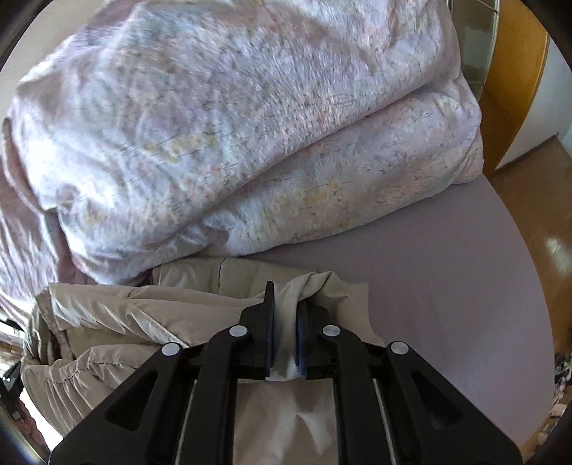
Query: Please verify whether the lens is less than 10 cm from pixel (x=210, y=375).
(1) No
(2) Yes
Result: (2) Yes
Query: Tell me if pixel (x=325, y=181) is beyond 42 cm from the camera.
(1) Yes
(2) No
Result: (2) No
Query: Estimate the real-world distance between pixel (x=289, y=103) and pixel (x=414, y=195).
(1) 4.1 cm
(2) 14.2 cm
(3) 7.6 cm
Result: (2) 14.2 cm
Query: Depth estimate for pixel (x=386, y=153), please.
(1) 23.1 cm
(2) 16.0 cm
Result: (2) 16.0 cm
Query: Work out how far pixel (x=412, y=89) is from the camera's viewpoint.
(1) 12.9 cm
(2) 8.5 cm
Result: (1) 12.9 cm
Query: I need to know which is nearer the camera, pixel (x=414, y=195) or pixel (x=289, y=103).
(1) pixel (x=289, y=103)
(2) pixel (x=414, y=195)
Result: (1) pixel (x=289, y=103)
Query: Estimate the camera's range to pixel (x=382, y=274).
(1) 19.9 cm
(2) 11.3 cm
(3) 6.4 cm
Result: (1) 19.9 cm
